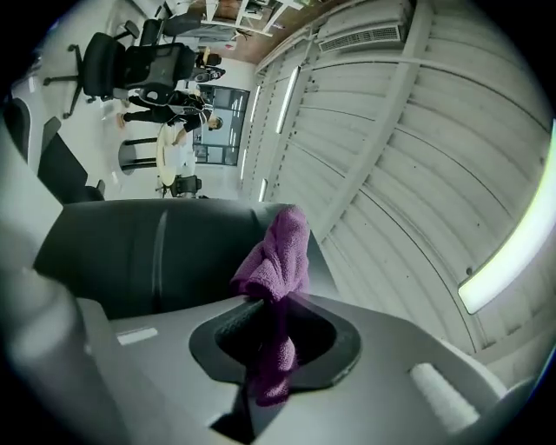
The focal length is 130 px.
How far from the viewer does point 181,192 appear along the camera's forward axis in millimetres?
3215

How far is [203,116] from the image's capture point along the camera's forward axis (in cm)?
127.6

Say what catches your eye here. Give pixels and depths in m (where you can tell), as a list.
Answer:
- black panel (147, 247)
- cloth (279, 260): 0.110 m

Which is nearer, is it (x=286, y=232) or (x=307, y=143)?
(x=286, y=232)

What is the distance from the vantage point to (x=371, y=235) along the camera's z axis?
1164mm

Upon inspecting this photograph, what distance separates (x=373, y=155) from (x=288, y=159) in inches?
71.11

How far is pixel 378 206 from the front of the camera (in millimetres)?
1082

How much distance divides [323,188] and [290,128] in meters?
1.594

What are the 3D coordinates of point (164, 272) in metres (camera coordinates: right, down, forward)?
(-0.118, 0.051, 0.107)

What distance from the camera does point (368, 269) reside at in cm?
117.7

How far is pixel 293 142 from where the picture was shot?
2.330 meters

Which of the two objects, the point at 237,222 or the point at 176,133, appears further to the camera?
the point at 176,133

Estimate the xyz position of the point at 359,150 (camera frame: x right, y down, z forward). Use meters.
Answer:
(0.901, -0.800, 1.204)

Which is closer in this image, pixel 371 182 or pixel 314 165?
pixel 371 182

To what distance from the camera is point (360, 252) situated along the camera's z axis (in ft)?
4.213

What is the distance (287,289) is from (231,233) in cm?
8.9

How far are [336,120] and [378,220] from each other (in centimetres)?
137.4

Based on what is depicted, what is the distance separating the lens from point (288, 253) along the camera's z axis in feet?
0.373
